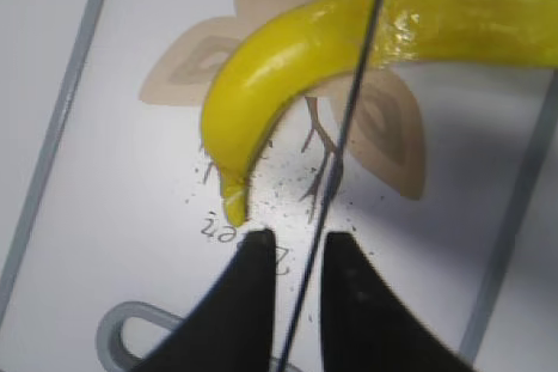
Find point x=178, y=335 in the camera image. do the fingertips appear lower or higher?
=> In the camera image, the fingertips appear higher than point x=178, y=335.
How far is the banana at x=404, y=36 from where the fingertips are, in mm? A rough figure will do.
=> It's 141 mm.
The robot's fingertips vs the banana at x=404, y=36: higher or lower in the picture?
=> In the picture, the robot's fingertips appear lower than the banana at x=404, y=36.
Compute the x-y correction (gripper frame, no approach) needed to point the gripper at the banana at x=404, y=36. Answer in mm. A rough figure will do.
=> Move the gripper 44 mm right and 22 mm up.
